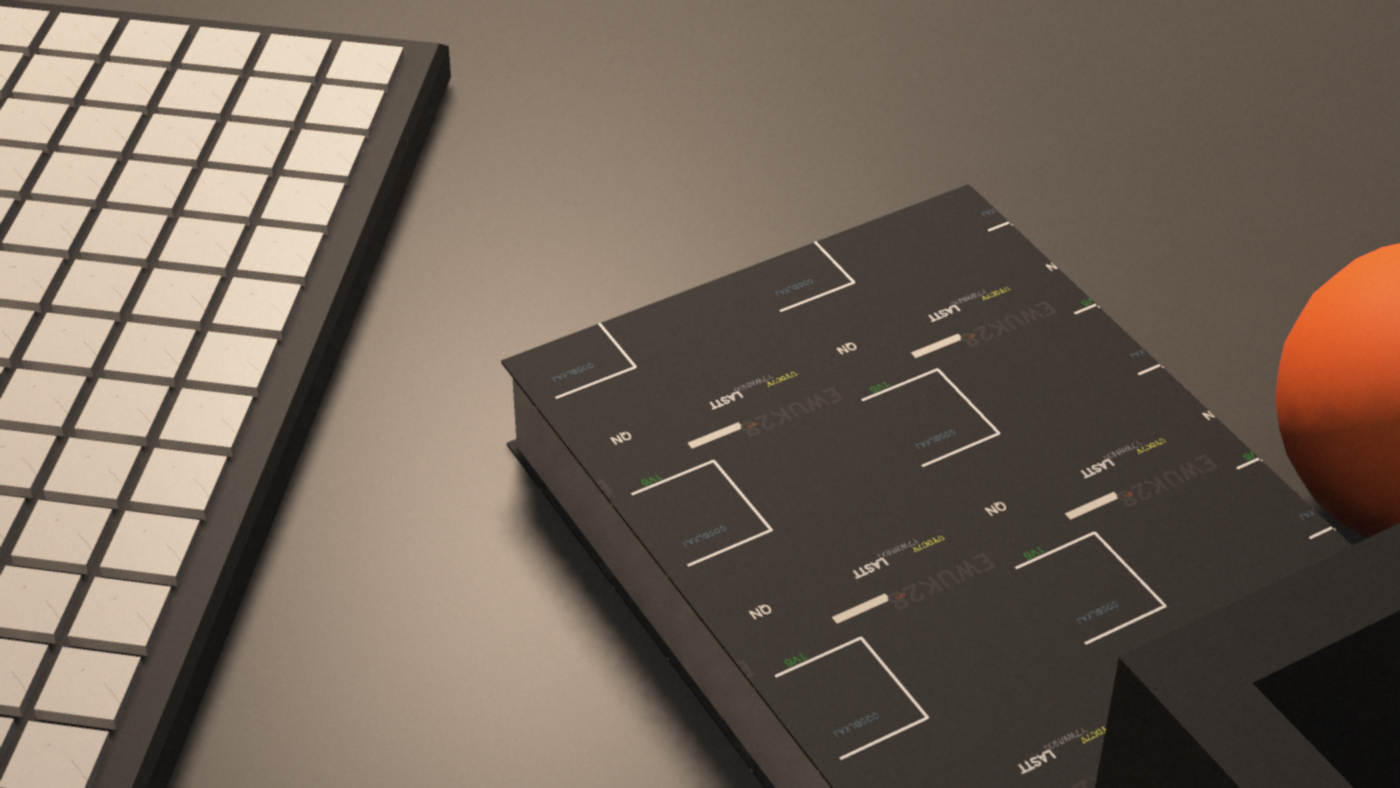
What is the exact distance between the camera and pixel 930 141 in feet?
2.11

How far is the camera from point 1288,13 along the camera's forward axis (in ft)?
2.25

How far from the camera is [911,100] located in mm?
655

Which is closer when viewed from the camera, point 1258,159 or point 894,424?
point 894,424

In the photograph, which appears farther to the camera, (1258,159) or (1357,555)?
(1258,159)

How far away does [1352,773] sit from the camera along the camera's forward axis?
0.32 metres

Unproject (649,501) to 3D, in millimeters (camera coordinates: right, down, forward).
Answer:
(-10, 22, 511)

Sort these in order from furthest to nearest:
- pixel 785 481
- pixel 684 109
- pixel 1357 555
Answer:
pixel 684 109
pixel 785 481
pixel 1357 555

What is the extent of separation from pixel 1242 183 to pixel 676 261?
146 millimetres

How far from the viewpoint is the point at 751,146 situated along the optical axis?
640 millimetres

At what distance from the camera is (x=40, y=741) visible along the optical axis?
18.74 inches

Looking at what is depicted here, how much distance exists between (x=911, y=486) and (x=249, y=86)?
217 mm

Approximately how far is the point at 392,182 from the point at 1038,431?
178 millimetres

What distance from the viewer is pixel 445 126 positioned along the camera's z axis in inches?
25.42

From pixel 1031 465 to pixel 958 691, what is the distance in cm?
6.4

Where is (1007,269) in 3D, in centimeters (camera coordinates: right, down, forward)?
(7.0, -2.8, 56.5)

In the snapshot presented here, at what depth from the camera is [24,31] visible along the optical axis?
0.65 m

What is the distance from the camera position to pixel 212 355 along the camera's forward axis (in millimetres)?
556

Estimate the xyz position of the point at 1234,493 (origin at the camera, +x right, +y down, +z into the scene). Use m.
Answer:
(0.110, 0.020, 0.514)

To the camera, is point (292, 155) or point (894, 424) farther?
point (292, 155)

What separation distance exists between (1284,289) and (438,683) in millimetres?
230

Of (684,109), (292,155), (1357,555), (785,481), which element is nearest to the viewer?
(1357,555)

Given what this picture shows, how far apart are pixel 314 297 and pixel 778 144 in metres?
0.13
